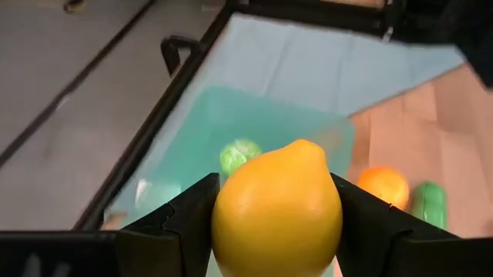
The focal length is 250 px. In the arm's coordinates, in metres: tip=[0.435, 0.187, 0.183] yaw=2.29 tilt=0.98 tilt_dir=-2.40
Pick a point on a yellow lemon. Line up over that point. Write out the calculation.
Yellow lemon: pixel (278, 208)
Where the gripper would land: (271, 184)
Offset right in the image ≈ 0.000 m
Offset up in the image ≈ -0.025 m
Image right, in the arm's axes = (cos(yaw), sin(yaw)) = (cos(2.29), sin(2.29)) = (-0.659, 0.752)
Image up, in the arm's axes = (-sin(yaw), cos(yaw)) = (-0.752, -0.659)
Move = offset right · image right + offset up · image up = 0.000 · (-0.659, 0.752) + (-0.025) · (-0.752, -0.659) = (0.019, 0.016) m
Goal = tip + move = (0.435, 0.187) + (0.019, 0.016) = (0.454, 0.203) m
Distance to move = √(0.019² + 0.016²) = 0.025 m
Already lined up (within 0.02 m)? 0.025 ≥ 0.02, so no
